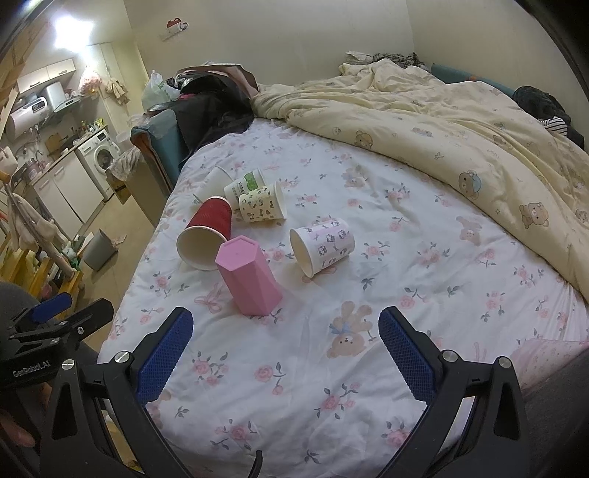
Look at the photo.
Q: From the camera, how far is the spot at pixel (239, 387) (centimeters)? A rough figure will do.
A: Roughly 22 centimeters from the viewpoint.
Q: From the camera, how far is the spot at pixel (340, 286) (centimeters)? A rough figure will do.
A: Roughly 30 centimeters from the viewpoint.
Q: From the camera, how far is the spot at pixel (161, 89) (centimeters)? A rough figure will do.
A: Roughly 89 centimeters from the viewpoint.
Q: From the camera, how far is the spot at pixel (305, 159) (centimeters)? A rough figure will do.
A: Roughly 57 centimeters from the viewpoint.
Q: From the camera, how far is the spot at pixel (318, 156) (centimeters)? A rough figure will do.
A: Roughly 57 centimeters from the viewpoint.
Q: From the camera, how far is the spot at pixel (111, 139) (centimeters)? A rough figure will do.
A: Roughly 212 centimeters from the viewpoint.
